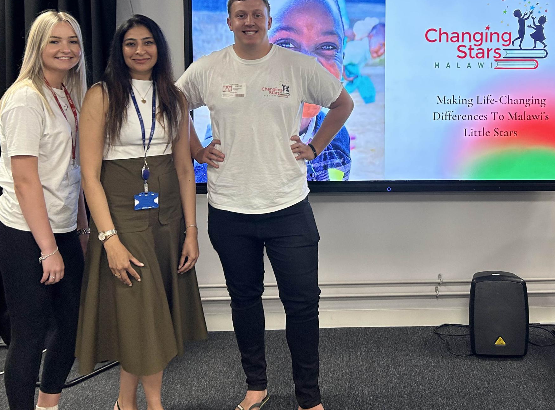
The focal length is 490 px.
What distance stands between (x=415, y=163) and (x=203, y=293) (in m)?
1.41

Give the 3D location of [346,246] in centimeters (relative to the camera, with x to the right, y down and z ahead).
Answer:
(40, 24, 286)

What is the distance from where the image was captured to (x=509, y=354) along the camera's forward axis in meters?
2.45

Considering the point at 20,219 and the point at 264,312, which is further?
the point at 264,312

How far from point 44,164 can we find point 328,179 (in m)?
1.49

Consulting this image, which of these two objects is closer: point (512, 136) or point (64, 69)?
point (64, 69)

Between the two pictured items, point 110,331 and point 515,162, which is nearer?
point 110,331

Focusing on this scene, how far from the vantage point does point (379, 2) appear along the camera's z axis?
8.45ft

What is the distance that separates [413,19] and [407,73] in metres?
0.28

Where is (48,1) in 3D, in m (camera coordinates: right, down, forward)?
(-1.15, -1.02, 2.45)

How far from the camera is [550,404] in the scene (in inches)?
80.4

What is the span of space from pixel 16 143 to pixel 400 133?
6.16 ft

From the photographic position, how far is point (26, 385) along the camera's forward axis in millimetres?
1708

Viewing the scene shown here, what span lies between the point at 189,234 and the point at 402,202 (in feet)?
4.84

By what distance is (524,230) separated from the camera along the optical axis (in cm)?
284

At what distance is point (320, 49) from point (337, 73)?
0.16 m

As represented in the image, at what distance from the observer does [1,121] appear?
1586 mm

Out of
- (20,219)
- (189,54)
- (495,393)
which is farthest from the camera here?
(189,54)

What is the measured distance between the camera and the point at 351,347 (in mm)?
2617

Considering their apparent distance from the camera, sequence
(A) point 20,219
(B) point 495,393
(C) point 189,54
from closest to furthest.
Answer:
(A) point 20,219 < (B) point 495,393 < (C) point 189,54

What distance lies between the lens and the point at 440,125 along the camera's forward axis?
266 centimetres

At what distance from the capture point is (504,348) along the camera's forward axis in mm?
2440

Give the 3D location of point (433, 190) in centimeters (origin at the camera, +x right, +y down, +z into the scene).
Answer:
(86, -8, 270)
